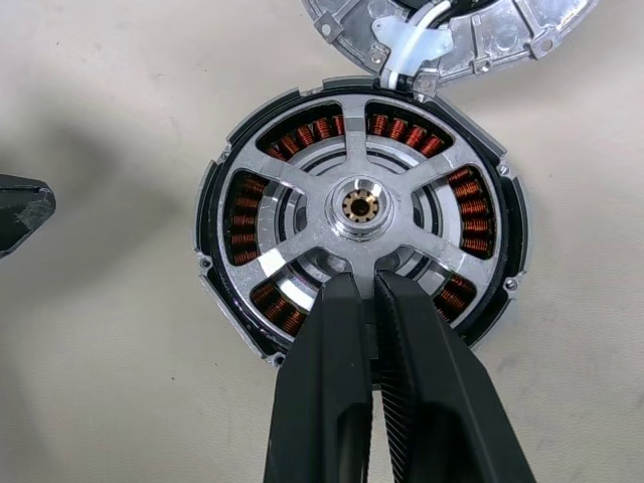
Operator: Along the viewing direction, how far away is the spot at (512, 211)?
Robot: Estimated at 0.104 m.
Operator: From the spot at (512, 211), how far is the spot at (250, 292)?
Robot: Straight line: 0.072 m.
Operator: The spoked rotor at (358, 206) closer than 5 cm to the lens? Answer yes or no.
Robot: No
